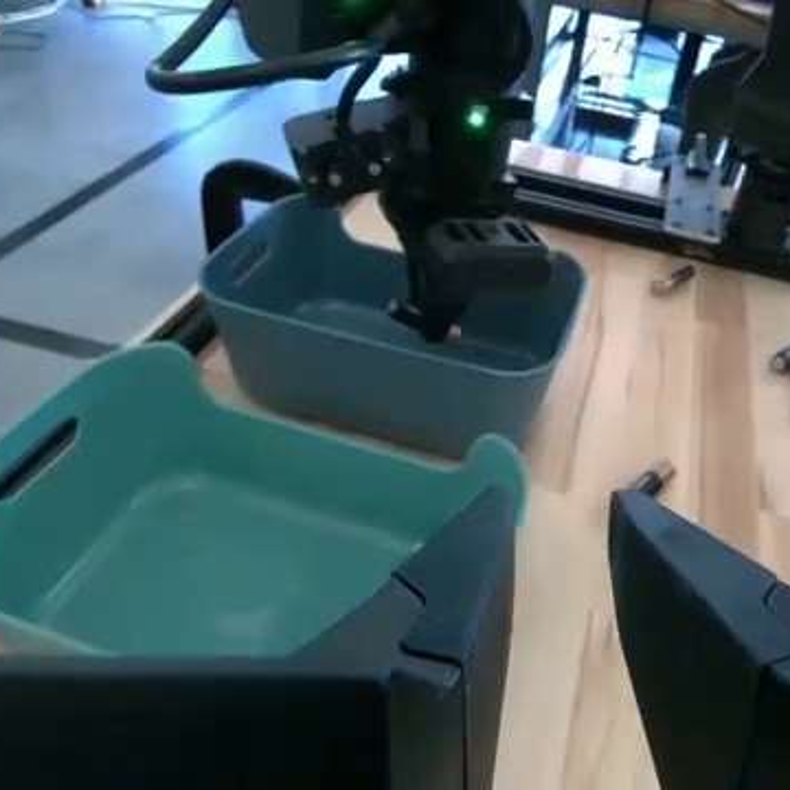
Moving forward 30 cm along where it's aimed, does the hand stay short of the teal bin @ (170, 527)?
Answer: no
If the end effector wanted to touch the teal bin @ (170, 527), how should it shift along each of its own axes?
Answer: The hand-frame displacement from the fingertips to the teal bin @ (170, 527) is 173 mm left, 120 mm down and 206 mm forward.
